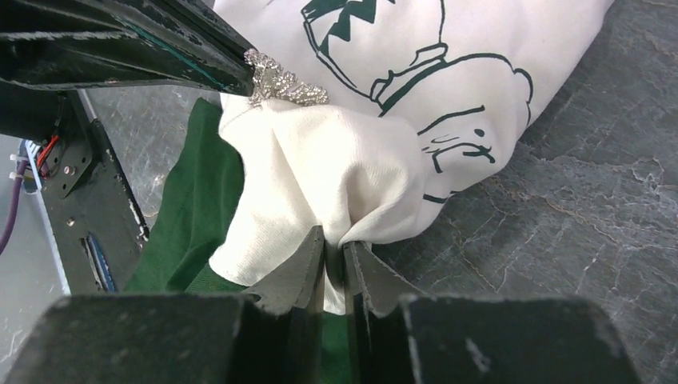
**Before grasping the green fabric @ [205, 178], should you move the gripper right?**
nope

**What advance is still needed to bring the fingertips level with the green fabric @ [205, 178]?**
Still 8.8 cm.

